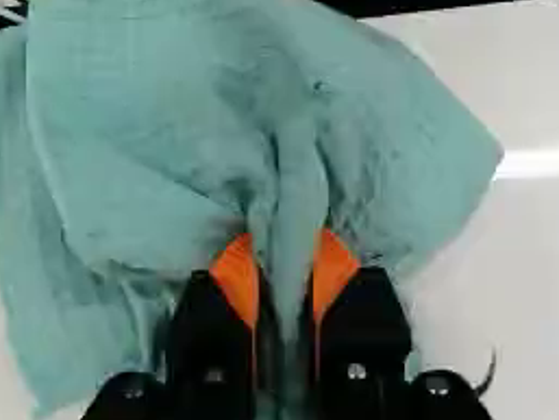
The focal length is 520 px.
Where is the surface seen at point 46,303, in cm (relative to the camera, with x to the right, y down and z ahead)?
(-8.6, 3.4, 19.5)

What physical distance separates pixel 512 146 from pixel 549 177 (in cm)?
2.0

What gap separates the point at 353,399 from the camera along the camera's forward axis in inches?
4.87

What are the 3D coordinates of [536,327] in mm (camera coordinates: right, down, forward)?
(100, 45, 207)

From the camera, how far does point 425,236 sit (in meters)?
0.196

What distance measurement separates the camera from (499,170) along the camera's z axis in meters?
0.224

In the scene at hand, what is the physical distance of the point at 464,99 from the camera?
233 millimetres

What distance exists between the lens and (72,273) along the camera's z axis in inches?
7.61

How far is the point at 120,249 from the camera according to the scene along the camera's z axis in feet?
0.559

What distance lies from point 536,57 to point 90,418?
0.234 metres

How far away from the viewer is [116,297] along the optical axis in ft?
0.622

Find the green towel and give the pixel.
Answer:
(194,90)

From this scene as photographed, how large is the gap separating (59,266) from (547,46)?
23.5 centimetres

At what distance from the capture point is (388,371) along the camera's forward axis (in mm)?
134
